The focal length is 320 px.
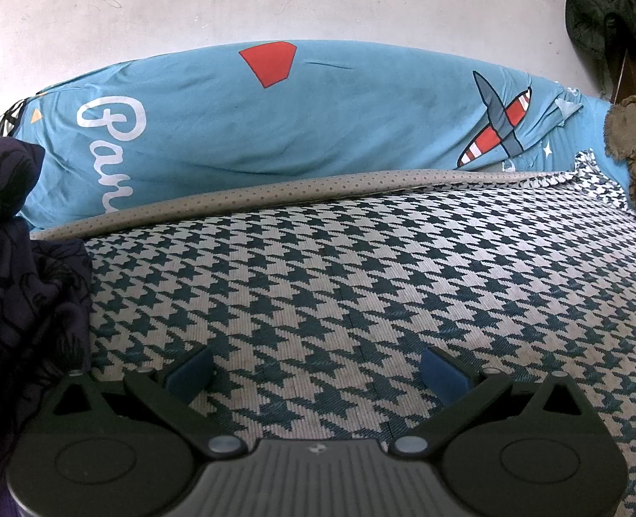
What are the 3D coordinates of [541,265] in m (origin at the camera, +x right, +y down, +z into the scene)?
(0.171, 0.002, 0.200)

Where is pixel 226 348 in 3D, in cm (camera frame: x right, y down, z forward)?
(-4.5, 4.4, 14.8)

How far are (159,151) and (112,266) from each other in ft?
0.389

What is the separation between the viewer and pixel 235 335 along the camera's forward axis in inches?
6.12

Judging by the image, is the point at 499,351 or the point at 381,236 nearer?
the point at 499,351

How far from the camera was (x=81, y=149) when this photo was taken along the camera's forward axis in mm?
242

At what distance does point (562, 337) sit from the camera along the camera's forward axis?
0.474 ft

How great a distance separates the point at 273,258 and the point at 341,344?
0.082m

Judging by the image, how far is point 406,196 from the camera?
0.973 ft

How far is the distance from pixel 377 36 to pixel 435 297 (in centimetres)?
34.1

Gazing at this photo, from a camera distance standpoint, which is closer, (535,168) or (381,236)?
(381,236)

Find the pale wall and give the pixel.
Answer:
(185, 18)

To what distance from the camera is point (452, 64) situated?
12.48 inches

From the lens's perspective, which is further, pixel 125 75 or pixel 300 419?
pixel 125 75

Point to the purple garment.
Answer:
(19, 278)

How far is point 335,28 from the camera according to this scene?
312mm

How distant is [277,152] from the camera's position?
0.953 ft

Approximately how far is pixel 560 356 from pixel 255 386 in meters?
0.165

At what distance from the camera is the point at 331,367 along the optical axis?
0.461 feet
